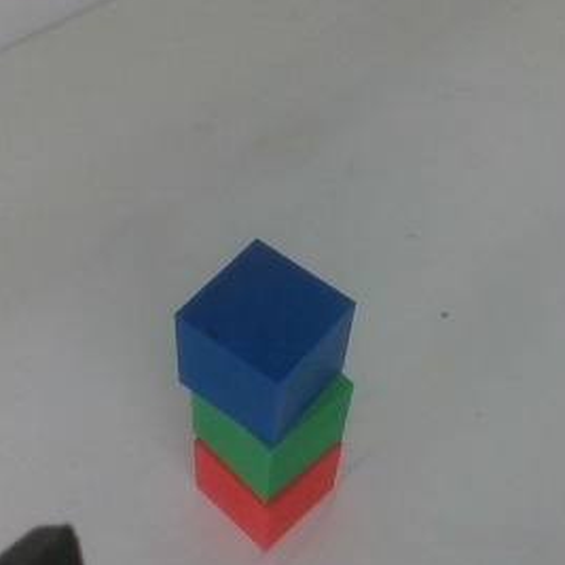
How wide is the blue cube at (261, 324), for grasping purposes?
6.4 centimetres
